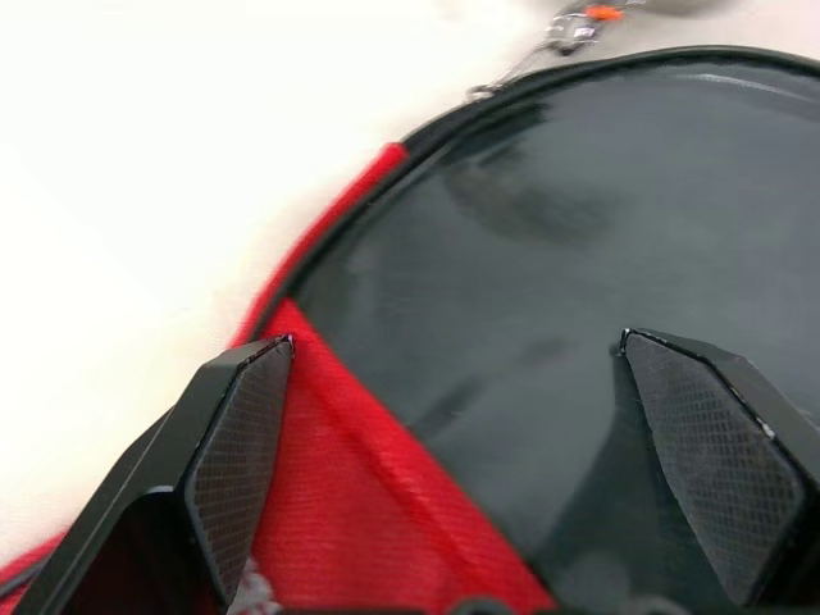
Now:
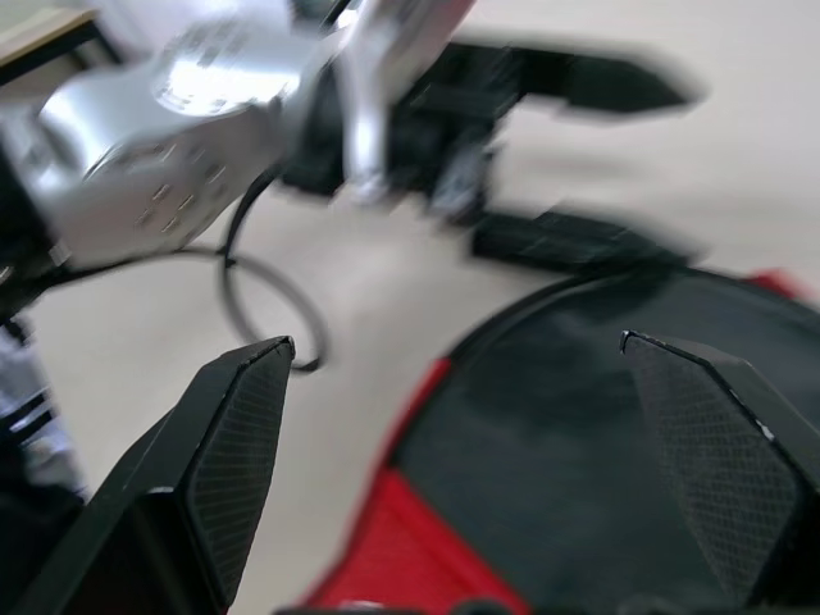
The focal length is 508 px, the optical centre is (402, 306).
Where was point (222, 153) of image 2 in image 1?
out of view
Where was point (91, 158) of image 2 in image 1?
out of view
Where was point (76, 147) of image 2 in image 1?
out of view
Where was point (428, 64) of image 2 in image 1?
out of view
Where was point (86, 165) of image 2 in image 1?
out of view
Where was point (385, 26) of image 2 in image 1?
out of view
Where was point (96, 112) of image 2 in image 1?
out of view
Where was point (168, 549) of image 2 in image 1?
on the gripper
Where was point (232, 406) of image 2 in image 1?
on the gripper
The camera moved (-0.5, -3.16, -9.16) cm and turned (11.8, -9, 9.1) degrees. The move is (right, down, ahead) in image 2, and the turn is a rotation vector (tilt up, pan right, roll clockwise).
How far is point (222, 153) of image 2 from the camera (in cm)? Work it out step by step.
Match in image 1: out of view, so can't triangulate
Depth: about 18.0 cm
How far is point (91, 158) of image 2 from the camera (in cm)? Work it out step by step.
Match in image 1: out of view, so can't triangulate
Depth: about 15.4 cm
